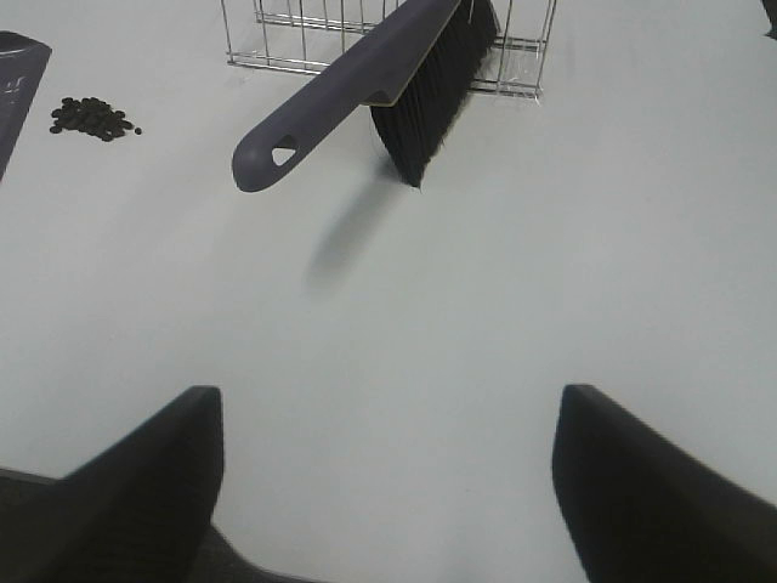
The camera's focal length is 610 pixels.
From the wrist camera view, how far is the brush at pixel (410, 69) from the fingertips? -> 38 cm.
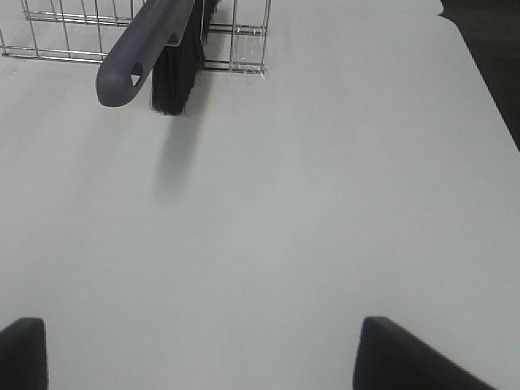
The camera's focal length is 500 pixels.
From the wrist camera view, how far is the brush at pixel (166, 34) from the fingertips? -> 37 cm.
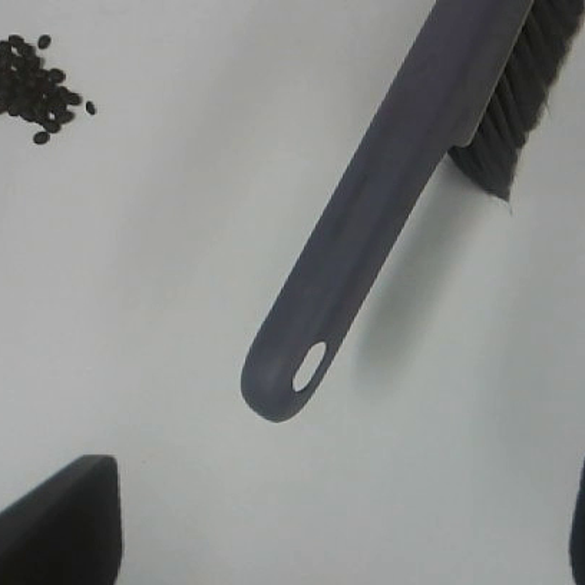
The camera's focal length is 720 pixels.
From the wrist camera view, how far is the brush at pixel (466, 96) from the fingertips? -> 22 cm.
